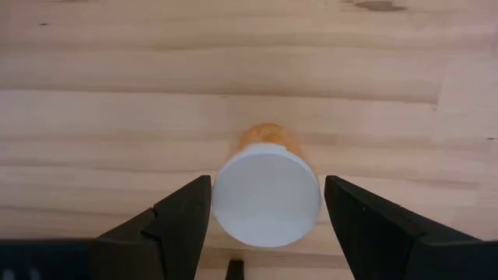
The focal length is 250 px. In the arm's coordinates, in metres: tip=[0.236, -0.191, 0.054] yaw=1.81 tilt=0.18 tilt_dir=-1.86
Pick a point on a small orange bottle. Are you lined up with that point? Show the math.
Small orange bottle: pixel (266, 193)
Where the gripper would land: (270, 184)
Gap right in the image ≈ -0.001 m
Gap up in the image ≈ -0.002 m
Image right, in the arm's axes = (cos(yaw), sin(yaw)) = (cos(1.81), sin(1.81)) = (-0.237, 0.972)
Image up, in the arm's axes = (-sin(yaw), cos(yaw)) = (-0.972, -0.237)
Move = gap right × image right + gap up × image up = -0.001 × (-0.237, 0.972) + (-0.002) × (-0.972, -0.237) = (0.002, 0.000) m
Goal = tip + move = (0.236, -0.191) + (0.002, 0.000) = (0.238, -0.191) m
Distance to move = √(0.002² + 0.000²) = 0.002 m
Lined up (within 0.02 m)? 0.002 < 0.02, so yes
